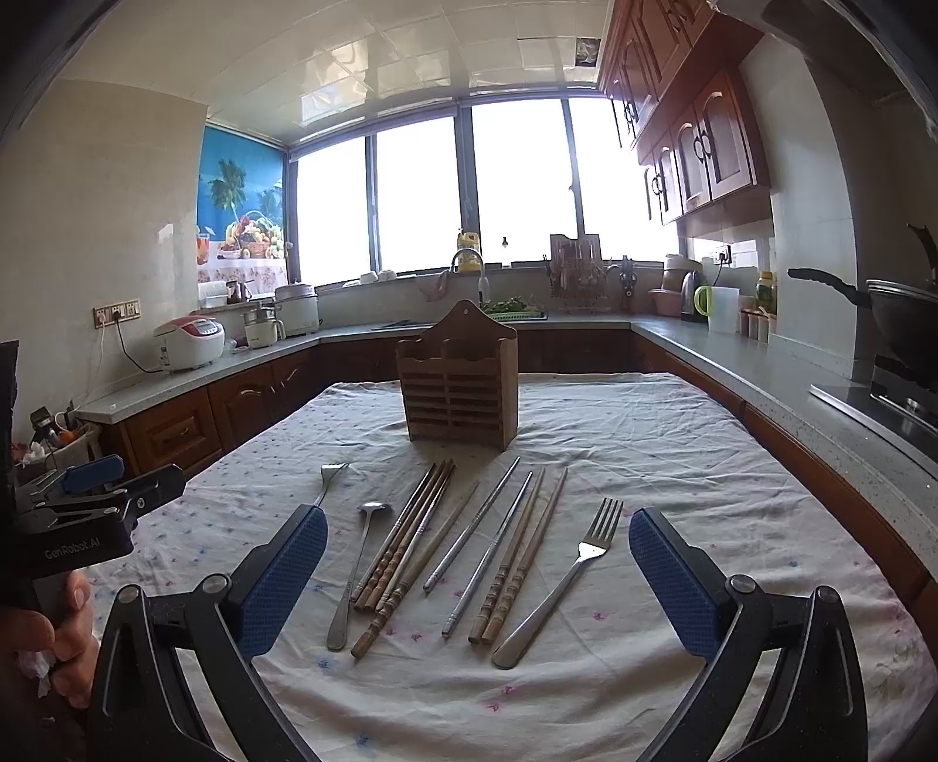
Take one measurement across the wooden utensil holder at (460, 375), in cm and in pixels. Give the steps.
Actual size ≈ 19.5 cm
Opposite edges: (457, 302), (457, 443)
Size in pixels = 443 - 302 = 141 px
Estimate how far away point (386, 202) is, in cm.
212.4
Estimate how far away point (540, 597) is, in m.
0.221
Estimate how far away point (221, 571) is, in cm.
23.5
